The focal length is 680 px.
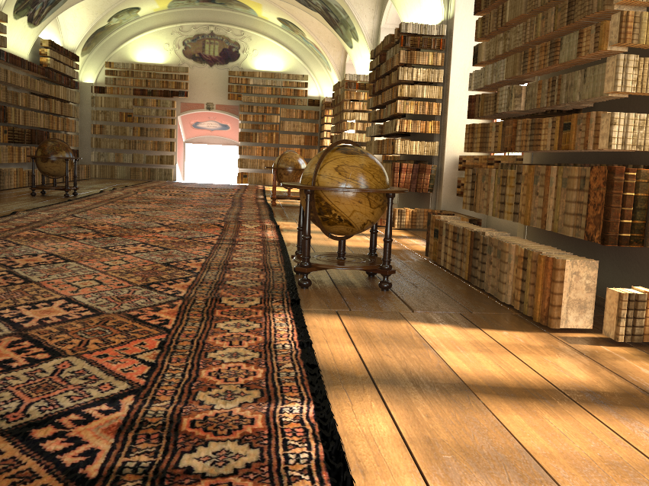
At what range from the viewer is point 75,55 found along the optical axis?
26.2 metres

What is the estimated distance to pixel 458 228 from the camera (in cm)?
748

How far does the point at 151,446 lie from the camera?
2.79m

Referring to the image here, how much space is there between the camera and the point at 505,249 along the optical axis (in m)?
6.03

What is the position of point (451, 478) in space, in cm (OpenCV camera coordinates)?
(50, 93, 266)

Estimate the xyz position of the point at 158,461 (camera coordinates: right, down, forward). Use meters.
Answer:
(-0.65, 0.85, 2.65)

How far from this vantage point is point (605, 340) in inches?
195

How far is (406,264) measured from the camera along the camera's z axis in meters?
8.28

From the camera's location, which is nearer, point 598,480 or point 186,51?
point 598,480

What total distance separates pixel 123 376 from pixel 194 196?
51.5 feet

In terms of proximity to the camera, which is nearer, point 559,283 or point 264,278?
point 559,283

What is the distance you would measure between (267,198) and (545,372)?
16639mm

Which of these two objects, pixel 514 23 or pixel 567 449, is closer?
pixel 567 449

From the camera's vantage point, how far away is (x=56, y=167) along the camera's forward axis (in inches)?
656

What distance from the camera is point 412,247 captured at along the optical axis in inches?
395

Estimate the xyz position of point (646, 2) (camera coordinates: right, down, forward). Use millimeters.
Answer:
(2348, -1756, 4882)

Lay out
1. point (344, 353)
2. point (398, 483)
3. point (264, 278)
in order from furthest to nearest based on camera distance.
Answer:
point (264, 278) > point (344, 353) > point (398, 483)

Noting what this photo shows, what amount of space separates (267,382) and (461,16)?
10556mm

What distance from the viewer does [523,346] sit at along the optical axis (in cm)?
469

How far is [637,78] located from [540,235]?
3489mm

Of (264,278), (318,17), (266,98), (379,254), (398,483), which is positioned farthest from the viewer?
(266,98)

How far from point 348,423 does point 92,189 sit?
19.0 m

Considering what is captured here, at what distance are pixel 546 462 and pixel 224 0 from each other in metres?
27.4
